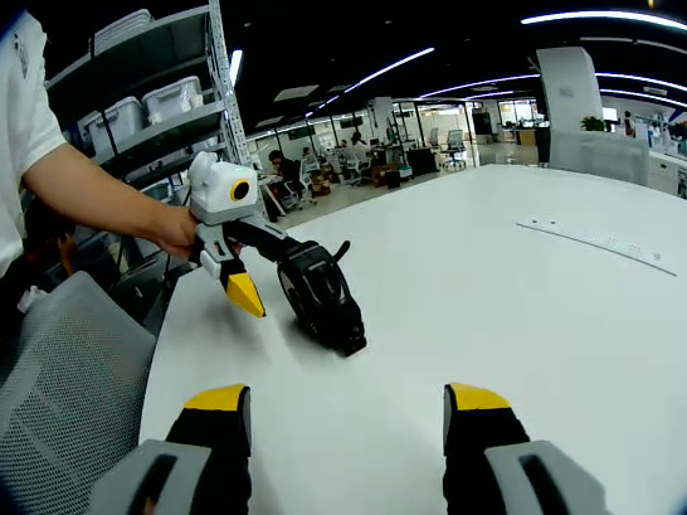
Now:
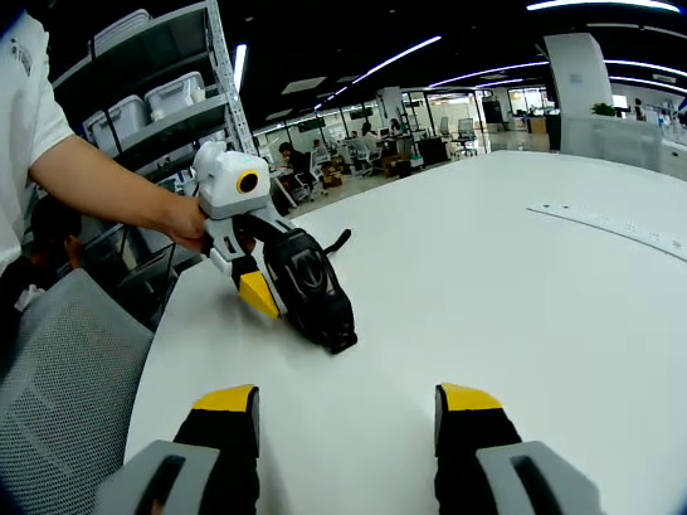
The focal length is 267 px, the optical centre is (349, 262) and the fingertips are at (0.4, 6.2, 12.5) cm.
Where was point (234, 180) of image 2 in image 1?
[228, 188]
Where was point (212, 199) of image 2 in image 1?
[206, 205]
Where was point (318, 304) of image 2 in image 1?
[331, 310]
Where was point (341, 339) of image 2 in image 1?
[353, 343]
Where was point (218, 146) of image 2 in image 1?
[213, 156]
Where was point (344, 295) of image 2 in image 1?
[353, 302]
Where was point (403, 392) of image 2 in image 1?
[408, 394]
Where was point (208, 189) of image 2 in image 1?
[202, 196]
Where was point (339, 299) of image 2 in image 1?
[349, 305]
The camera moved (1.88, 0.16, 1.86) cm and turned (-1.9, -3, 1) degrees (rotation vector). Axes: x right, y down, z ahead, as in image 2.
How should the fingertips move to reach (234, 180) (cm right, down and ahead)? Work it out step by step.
In image 1: (228, 188)
Lens distortion: too large to triangulate
Depth by eye ≈ 24.7 cm
Right of the camera ≈ -11.8 cm
Down from the camera ≈ -8.4 cm
Offset = (right, down, depth) - fingertips = (-11.8, -8.4, 24.7) - (0.4, 6.2, 12.5) = (-12.2, -14.6, 12.2) cm
Between the fingers? no
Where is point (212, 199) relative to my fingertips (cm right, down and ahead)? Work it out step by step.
In image 1: (206, 205)
Lens distortion: too large to triangulate
Depth by eye ≈ 24.5 cm
Right of the camera ≈ -14.3 cm
Down from the camera ≈ -6.5 cm
Offset = (right, down, depth) - fingertips = (-14.3, -6.5, 24.5) - (0.4, 6.2, 12.5) = (-14.7, -12.7, 12.0) cm
Between the fingers? no
